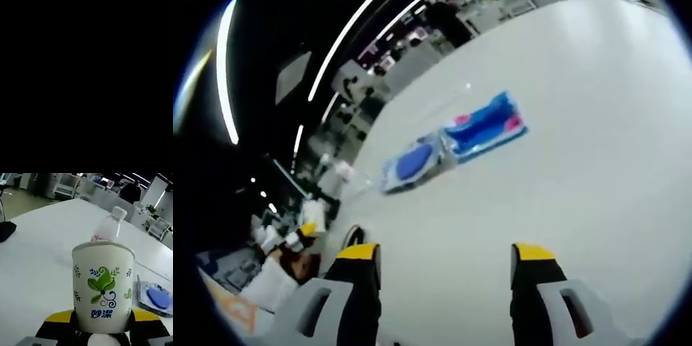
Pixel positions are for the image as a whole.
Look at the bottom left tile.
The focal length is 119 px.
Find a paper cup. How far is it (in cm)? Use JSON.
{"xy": [103, 287], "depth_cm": 9.3}
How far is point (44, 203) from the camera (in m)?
2.440
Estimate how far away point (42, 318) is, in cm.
17.0
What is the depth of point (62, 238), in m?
0.379
